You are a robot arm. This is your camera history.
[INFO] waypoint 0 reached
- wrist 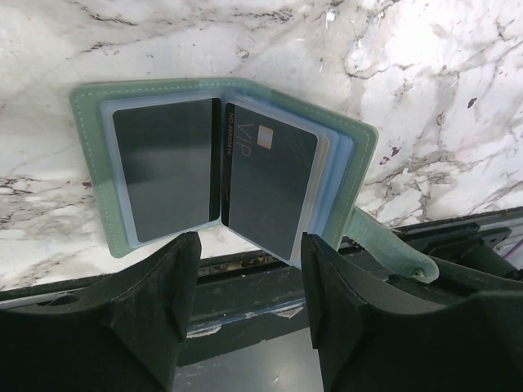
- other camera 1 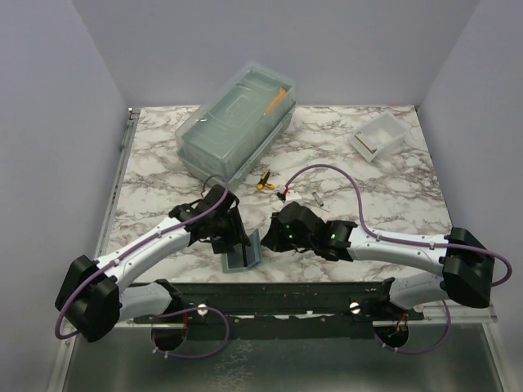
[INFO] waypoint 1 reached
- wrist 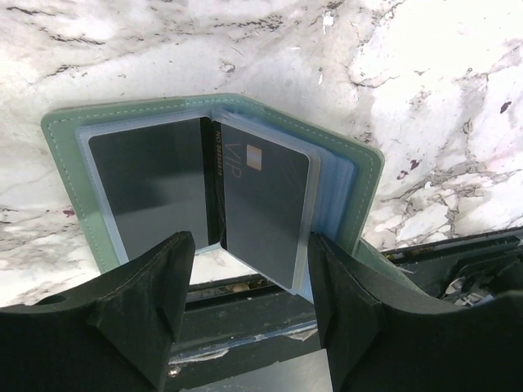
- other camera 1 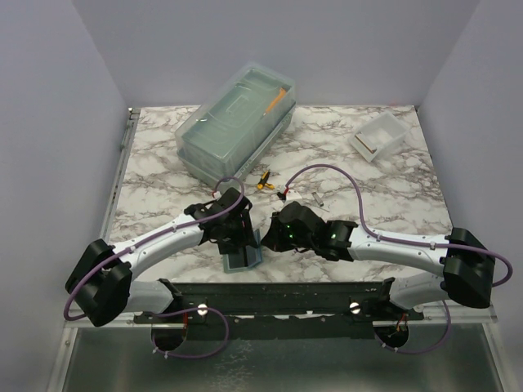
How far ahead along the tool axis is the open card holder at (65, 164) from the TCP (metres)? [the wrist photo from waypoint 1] 0.019 m.
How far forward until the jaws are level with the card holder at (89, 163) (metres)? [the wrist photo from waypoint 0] 0.033 m.
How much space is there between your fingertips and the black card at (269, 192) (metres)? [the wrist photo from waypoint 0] 0.036 m.
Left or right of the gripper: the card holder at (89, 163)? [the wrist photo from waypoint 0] Left.
